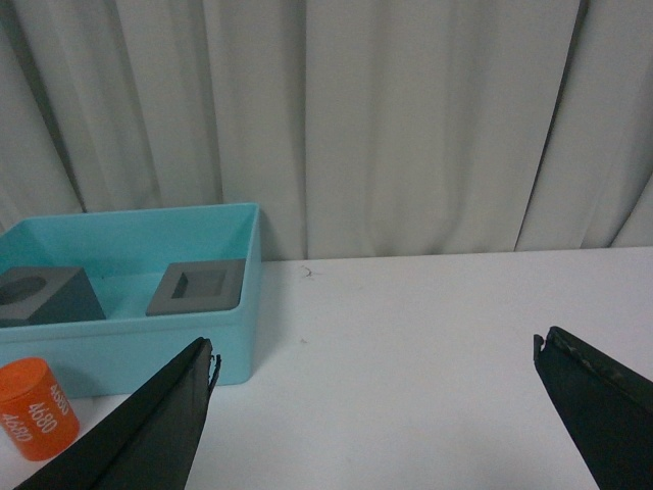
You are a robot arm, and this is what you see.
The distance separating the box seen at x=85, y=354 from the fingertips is 36.4cm.
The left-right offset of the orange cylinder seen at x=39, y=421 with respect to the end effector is 24.6cm left.
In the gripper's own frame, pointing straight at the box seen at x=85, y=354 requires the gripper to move down.
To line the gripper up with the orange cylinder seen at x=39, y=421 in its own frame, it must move 21.8cm down.
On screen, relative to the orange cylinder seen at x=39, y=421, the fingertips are higher.
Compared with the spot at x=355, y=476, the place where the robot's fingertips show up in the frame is higher.
